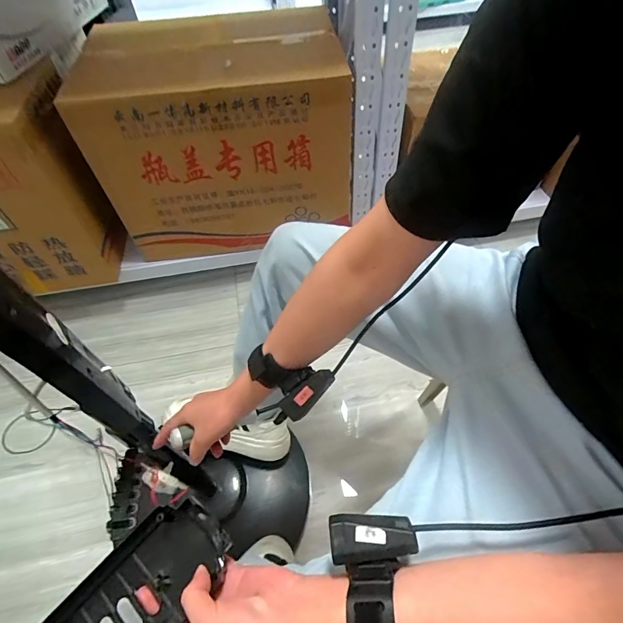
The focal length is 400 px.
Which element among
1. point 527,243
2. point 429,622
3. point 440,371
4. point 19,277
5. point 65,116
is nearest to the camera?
point 429,622

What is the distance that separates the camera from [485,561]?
31.7 centimetres

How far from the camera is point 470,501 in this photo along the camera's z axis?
1.211ft

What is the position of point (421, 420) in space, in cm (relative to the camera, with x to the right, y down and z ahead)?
(26.9, 26.4, 97.3)

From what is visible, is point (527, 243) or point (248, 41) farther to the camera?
point (248, 41)

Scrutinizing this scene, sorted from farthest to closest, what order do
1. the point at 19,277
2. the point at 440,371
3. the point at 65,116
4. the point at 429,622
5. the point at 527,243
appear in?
the point at 19,277 > the point at 65,116 > the point at 527,243 > the point at 440,371 > the point at 429,622

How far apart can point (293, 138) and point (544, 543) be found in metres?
0.825

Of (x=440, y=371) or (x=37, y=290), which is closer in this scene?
(x=440, y=371)

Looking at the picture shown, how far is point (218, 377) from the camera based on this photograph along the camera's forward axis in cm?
108.8

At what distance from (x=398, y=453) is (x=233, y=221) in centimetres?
71.2

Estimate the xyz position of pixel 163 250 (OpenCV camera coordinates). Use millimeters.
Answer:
(-409, -171, 1118)

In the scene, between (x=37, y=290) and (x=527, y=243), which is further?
(x=37, y=290)

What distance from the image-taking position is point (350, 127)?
2.878 feet

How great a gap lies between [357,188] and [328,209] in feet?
0.327

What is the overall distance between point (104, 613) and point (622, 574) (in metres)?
0.411

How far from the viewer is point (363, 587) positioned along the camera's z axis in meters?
0.313

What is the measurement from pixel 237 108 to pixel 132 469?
2.189ft

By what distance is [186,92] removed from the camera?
77.8 centimetres

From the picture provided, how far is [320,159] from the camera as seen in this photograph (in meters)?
0.940

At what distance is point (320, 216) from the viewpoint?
1.067 metres

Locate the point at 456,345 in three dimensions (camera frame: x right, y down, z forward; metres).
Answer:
(0.170, 0.039, 0.464)

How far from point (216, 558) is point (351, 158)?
836 millimetres

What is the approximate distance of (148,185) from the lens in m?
0.910
